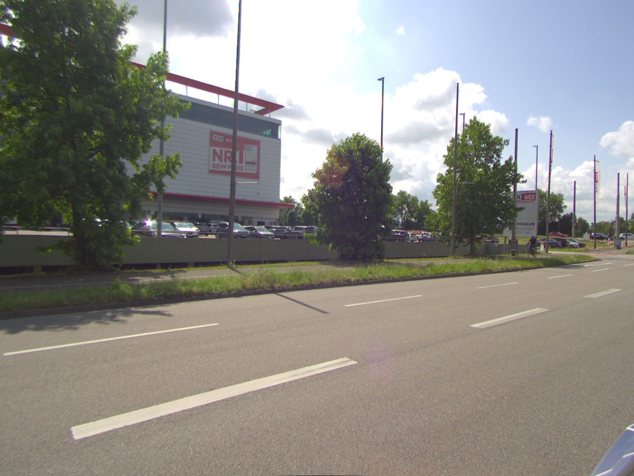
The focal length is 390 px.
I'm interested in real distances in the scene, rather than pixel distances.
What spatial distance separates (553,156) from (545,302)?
109 ft

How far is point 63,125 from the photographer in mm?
10679

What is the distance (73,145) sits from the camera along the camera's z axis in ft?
42.7

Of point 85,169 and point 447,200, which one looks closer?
point 85,169

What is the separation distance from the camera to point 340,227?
68.7ft

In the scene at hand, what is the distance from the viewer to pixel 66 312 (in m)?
7.79

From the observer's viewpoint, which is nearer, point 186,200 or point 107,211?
point 107,211

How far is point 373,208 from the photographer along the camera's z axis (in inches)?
786

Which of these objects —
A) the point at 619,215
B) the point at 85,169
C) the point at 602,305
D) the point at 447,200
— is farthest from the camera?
the point at 619,215

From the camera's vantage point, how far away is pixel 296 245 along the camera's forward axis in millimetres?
25738

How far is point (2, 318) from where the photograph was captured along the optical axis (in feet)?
23.8

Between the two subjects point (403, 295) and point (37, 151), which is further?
point (37, 151)

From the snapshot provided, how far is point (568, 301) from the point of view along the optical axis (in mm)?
9463

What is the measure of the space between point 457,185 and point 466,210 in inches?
117

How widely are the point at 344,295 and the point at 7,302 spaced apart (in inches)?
283

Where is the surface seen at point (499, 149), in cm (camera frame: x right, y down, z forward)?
(1370, -640, 2923)

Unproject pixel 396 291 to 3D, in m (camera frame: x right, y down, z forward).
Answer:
(2.28, 1.46, 11.13)

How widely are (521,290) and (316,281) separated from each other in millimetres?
6044

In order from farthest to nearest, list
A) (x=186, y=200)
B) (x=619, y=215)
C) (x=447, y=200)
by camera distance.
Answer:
(x=186, y=200), (x=619, y=215), (x=447, y=200)

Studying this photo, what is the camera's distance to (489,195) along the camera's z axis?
28.5 meters

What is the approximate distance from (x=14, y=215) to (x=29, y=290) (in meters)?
5.76

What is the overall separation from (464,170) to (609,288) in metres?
17.4

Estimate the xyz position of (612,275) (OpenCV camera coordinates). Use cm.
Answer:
(1275, 155, 1678)
